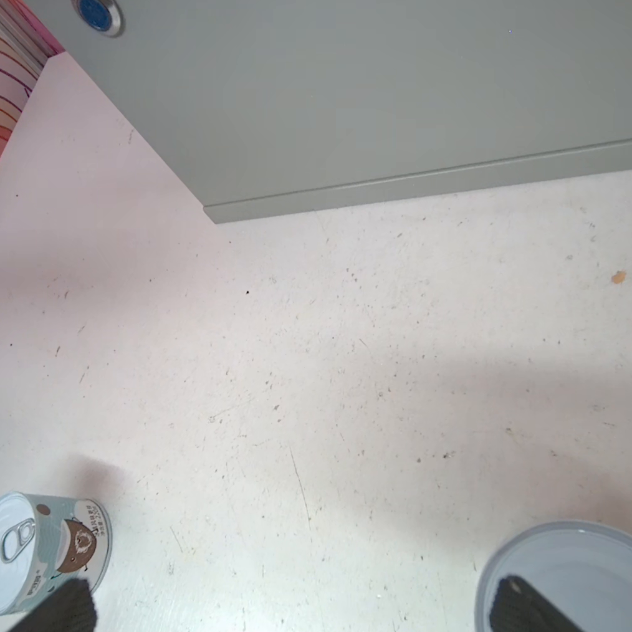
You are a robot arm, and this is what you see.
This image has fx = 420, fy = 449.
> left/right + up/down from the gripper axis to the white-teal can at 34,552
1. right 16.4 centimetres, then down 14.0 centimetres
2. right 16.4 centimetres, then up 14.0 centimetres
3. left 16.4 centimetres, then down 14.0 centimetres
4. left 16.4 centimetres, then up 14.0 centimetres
3
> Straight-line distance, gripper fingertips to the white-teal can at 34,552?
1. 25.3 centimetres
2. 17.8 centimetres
1
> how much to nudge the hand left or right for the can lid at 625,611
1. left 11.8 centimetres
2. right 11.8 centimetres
2
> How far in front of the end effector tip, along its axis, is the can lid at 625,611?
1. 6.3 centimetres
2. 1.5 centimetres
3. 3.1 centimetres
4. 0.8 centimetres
3
